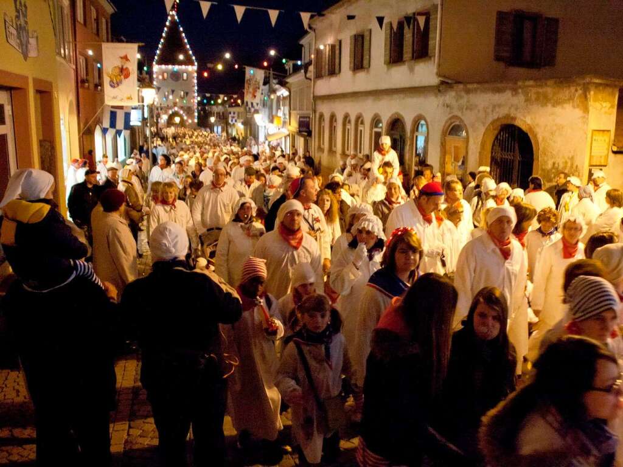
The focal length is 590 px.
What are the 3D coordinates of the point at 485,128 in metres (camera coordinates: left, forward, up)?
(-4.69, 15.79, 2.82)

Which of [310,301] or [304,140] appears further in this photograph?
[304,140]

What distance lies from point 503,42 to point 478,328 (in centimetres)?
1649

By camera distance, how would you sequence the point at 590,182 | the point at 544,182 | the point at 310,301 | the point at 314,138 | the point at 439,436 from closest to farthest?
the point at 439,436, the point at 310,301, the point at 590,182, the point at 544,182, the point at 314,138

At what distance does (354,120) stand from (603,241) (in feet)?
69.2

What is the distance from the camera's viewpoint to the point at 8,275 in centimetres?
575

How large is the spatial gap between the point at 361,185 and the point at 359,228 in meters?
8.73

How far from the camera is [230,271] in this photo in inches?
254

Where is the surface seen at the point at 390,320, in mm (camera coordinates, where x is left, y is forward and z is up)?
(-403, 2980, -440)

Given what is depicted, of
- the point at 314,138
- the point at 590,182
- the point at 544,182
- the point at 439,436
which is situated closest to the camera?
the point at 439,436

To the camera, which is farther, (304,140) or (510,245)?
(304,140)

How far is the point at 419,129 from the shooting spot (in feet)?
66.4

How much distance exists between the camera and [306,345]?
13.5ft

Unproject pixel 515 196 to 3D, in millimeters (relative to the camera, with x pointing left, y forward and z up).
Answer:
(-3238, 9344, 586)

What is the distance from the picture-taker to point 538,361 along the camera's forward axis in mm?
2328

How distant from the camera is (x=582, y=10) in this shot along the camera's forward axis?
1778 centimetres

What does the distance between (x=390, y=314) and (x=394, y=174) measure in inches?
422

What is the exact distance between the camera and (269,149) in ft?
113

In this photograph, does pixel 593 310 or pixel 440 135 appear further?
pixel 440 135

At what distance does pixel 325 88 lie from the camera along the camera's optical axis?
30.2 metres

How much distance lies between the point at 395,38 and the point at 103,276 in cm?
1745

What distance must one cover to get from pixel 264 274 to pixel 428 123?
51.8ft

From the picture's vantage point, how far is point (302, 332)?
4.15m
